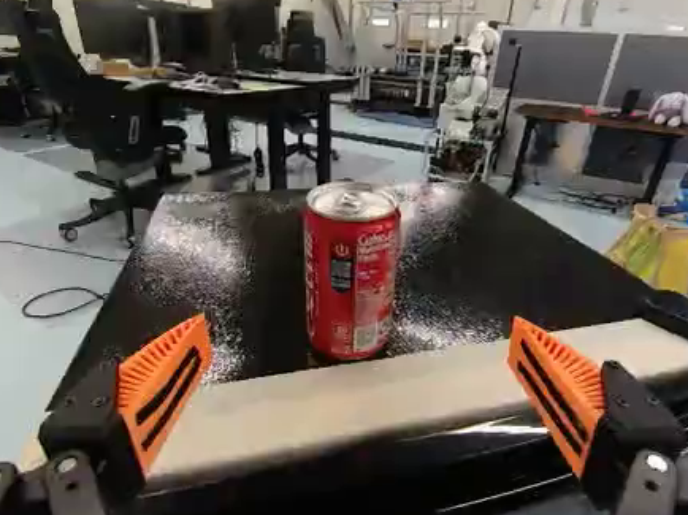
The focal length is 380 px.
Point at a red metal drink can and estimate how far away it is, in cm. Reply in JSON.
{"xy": [354, 273], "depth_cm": 22.4}
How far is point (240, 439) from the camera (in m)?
0.198
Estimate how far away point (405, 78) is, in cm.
551.8
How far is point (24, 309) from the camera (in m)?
1.475
